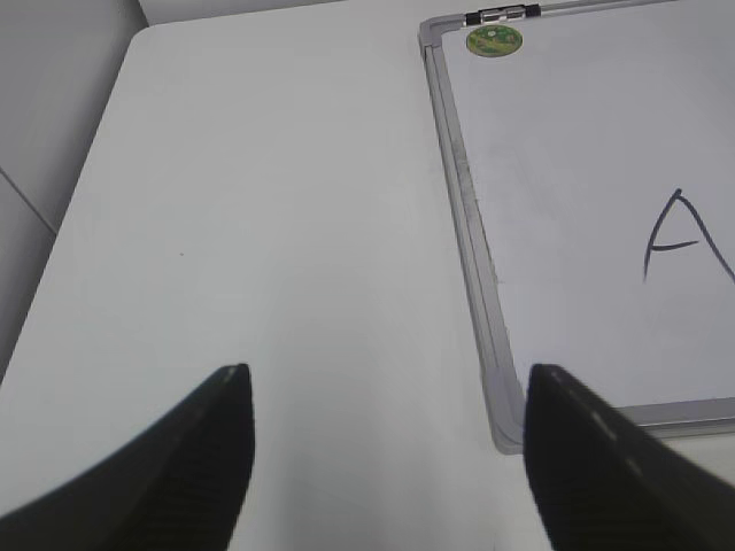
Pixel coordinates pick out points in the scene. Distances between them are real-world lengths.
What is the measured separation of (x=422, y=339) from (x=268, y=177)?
0.21 metres

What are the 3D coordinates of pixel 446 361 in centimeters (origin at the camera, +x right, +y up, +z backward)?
(5.2, -6.9, -37.6)

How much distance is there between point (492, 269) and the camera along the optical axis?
0.41 m

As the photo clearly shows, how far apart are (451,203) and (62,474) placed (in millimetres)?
332

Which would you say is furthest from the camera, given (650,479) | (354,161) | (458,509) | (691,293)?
(354,161)

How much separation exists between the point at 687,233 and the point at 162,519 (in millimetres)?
424

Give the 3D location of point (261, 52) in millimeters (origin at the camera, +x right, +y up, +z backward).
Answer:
(-118, 226, -627)

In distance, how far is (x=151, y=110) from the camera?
581 millimetres

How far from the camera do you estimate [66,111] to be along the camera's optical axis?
0.56 metres

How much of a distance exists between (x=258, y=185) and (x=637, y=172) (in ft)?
1.03

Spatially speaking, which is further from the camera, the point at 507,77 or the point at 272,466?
the point at 507,77

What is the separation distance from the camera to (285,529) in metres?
0.32

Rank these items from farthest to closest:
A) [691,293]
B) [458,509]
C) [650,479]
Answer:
[691,293], [458,509], [650,479]

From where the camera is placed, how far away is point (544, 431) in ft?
0.35

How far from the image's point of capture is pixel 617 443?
0.09 meters

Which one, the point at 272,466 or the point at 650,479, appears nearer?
the point at 650,479

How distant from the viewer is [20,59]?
0.50 meters

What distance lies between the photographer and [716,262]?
393mm

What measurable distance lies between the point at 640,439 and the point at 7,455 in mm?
405

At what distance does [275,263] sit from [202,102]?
0.23 metres

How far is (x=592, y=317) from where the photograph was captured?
0.38 metres

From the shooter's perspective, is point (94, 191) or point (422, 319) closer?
point (422, 319)

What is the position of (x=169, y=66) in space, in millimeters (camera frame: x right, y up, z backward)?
(-219, 211, -628)
